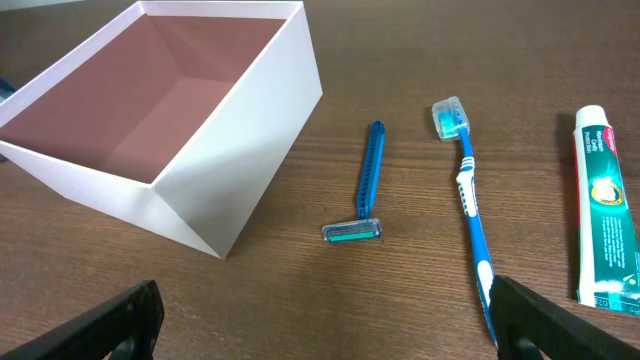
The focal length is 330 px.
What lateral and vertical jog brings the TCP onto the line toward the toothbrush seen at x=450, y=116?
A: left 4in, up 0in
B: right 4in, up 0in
B

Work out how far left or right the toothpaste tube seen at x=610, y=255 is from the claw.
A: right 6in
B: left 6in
A

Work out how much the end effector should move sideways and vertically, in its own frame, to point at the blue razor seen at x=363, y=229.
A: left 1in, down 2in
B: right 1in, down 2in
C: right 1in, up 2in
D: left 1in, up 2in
B

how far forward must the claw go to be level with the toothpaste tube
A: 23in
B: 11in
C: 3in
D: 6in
C

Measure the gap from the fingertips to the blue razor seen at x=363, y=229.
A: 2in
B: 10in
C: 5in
C

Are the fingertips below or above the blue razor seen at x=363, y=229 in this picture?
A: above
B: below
B

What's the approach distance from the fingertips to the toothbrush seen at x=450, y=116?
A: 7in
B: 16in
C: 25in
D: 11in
A

